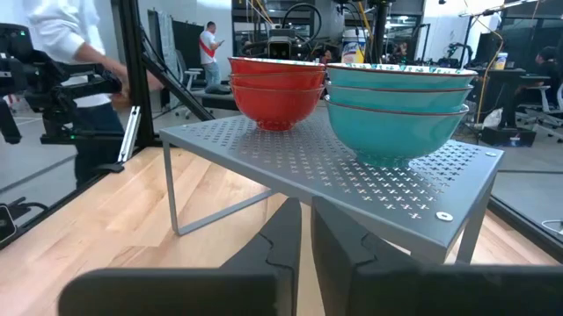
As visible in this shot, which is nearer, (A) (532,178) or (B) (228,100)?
(B) (228,100)

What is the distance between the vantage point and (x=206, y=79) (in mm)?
4935

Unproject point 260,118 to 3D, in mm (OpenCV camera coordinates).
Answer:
(-21, -47, 332)

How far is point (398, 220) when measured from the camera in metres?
0.168

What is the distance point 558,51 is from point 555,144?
1.228 meters

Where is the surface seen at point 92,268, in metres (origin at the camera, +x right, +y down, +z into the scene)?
(-0.214, 0.125, 0.325)

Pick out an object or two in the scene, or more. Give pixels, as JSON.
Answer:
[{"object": "person", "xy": [76, 61]}]

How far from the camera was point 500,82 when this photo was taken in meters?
3.844

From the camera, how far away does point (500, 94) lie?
390.6 centimetres

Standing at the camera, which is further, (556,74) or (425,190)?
(556,74)

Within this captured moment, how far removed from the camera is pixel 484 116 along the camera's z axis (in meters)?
4.179

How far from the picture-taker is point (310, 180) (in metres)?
0.221

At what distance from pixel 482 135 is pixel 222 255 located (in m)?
4.725

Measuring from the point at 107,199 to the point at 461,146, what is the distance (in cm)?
52.5

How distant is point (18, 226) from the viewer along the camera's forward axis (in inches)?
15.02

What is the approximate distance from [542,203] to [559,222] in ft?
1.017

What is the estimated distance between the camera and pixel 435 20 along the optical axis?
5018 mm

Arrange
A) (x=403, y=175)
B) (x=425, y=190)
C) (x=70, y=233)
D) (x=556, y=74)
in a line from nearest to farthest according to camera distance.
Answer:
(x=425, y=190)
(x=403, y=175)
(x=70, y=233)
(x=556, y=74)
